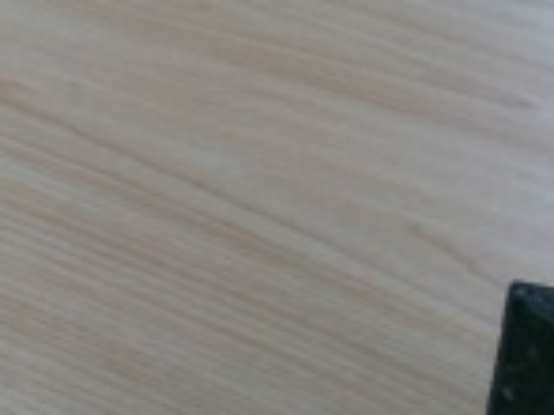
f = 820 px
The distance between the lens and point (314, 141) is 21.7 cm.
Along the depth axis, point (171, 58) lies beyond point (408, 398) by 4.7 cm.
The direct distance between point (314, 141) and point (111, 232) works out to 6.2 cm.
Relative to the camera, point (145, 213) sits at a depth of 18.8 cm.
